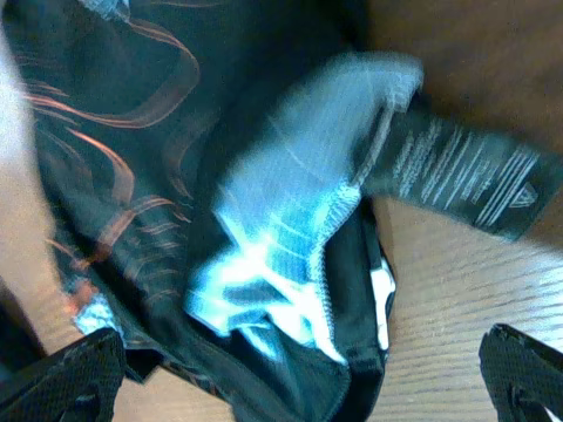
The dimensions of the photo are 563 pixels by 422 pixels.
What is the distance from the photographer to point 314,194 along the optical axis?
0.12m

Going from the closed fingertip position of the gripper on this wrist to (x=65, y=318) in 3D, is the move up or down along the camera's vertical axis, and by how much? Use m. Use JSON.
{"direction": "down", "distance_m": 0.065}

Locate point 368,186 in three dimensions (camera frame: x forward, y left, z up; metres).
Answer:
(0.117, -0.027, 0.007)

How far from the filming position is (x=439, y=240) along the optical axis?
5.12 inches

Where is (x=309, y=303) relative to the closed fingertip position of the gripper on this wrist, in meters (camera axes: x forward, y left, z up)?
(0.037, -0.005, 0.002)

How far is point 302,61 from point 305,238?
55mm

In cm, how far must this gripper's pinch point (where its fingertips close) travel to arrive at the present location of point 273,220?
4.2

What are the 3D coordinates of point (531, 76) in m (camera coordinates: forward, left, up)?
(0.101, -0.069, 0.037)

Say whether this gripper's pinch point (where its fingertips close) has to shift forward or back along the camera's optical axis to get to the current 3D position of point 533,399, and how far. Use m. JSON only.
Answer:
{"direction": "back", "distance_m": 0.021}

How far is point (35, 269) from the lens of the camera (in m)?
0.36

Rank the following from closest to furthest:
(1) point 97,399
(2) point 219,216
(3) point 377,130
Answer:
(1) point 97,399
(3) point 377,130
(2) point 219,216

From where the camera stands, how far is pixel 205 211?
137mm

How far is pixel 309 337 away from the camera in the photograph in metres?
0.15

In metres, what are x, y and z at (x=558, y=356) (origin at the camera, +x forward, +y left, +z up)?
(0.070, -0.054, -0.028)

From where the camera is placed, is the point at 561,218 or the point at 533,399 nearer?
the point at 533,399

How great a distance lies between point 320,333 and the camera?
0.456 feet

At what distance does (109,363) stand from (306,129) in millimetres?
81

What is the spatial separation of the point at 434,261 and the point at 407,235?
0.044ft

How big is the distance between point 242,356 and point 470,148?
11.7 cm

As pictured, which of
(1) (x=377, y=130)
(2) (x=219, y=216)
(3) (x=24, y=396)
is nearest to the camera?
(3) (x=24, y=396)

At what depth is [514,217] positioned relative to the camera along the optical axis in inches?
4.33

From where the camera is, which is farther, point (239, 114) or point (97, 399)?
point (239, 114)

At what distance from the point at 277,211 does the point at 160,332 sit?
10.5cm

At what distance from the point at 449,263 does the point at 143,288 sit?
13.8 centimetres

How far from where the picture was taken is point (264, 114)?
119 mm

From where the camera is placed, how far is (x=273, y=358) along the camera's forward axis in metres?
0.15

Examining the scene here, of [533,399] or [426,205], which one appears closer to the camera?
[533,399]
